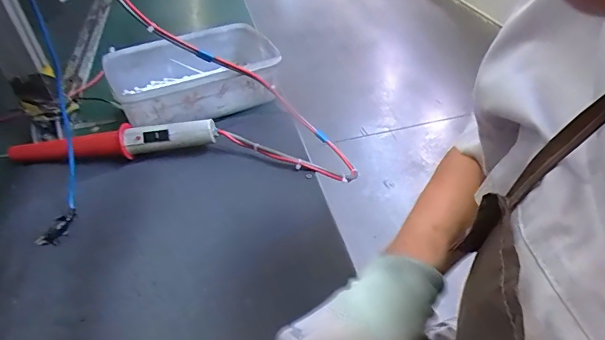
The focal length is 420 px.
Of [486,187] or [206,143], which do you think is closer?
[486,187]

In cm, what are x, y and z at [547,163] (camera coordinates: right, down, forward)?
(10.4, -0.3, 18.0)

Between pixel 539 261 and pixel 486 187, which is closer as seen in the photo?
pixel 539 261

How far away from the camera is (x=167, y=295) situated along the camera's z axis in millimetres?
376

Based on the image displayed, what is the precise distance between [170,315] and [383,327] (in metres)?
0.205

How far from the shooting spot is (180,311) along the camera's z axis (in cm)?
36.3

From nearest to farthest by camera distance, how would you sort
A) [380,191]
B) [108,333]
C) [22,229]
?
[108,333], [22,229], [380,191]

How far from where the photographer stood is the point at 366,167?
1.547 meters

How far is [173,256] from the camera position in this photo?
40.9 cm

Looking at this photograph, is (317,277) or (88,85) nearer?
(317,277)

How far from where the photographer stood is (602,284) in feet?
0.510

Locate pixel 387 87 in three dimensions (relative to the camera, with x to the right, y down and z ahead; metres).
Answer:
(0.418, -0.402, 2.073)

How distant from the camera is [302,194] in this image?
18.43 inches

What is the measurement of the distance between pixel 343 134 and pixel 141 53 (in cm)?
115.8

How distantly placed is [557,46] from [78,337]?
0.395 meters

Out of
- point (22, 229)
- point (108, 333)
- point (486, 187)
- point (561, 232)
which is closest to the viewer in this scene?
point (561, 232)

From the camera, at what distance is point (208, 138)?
507 mm

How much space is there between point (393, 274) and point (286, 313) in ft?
0.393

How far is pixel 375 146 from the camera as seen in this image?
5.470ft

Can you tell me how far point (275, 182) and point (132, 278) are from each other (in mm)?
180

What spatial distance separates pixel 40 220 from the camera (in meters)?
0.452

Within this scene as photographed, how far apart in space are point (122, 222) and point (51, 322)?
0.117 metres

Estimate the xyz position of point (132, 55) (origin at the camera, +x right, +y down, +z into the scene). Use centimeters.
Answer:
(-25.0, -16.9, 62.3)
